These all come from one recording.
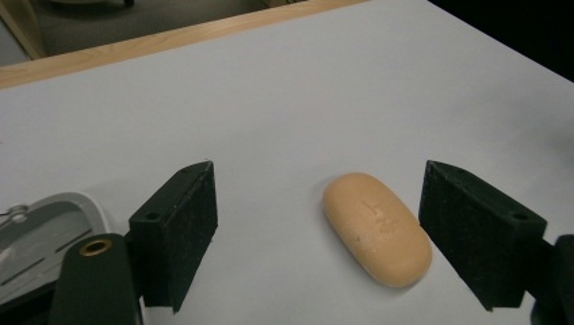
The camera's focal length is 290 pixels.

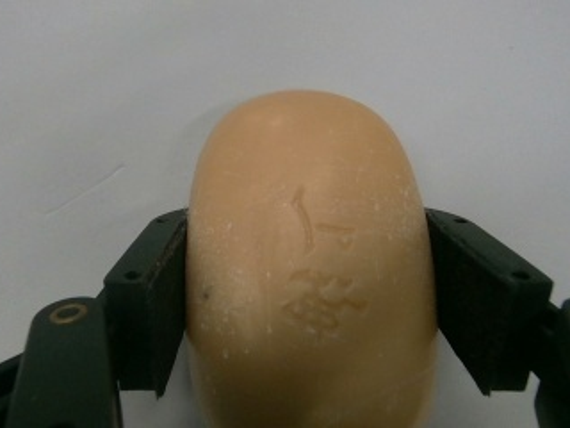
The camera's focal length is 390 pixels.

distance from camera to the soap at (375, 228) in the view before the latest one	8 inches
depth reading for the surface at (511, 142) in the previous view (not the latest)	12 inches
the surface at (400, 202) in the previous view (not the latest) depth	9 inches
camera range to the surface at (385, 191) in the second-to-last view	9 inches
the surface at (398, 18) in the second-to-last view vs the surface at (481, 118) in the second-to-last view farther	The surface at (398, 18) in the second-to-last view
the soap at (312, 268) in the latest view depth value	3 inches
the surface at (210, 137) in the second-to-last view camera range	11 inches
